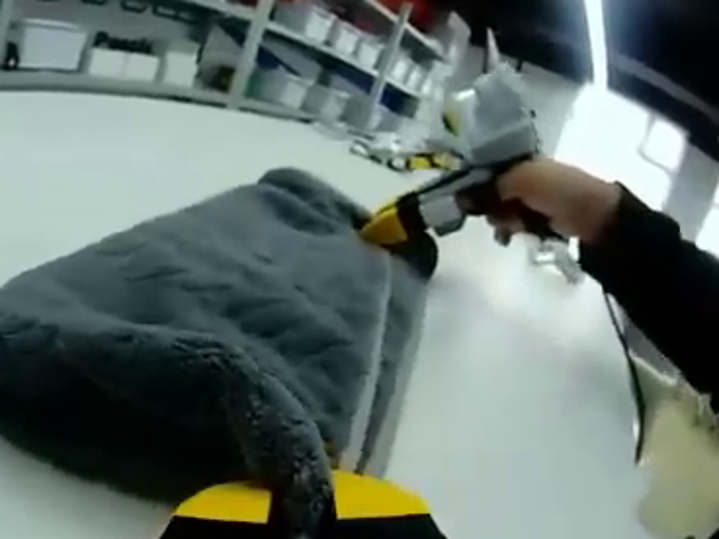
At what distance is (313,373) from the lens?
146 mm

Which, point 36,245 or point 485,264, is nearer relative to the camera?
point 36,245

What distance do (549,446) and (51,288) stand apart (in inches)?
10.58

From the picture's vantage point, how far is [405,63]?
3.817 metres

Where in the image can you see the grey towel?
(213, 325)

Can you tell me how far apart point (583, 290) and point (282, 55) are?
3.476 meters

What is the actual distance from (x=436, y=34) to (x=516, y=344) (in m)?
5.101

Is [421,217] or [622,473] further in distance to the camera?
[421,217]

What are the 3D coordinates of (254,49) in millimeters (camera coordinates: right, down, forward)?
(-606, -1398, 2291)

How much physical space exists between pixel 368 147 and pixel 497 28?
502.6 centimetres

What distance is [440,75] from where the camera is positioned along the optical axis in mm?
4714

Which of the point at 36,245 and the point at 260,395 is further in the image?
the point at 36,245

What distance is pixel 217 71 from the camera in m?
2.827

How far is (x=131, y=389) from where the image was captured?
0.334 ft

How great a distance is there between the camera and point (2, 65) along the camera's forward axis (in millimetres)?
1379

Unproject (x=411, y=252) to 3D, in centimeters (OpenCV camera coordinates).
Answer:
(4.6, -1.5, 36.8)

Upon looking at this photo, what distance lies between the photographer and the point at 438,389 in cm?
22.6

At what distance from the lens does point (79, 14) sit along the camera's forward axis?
1.751 m
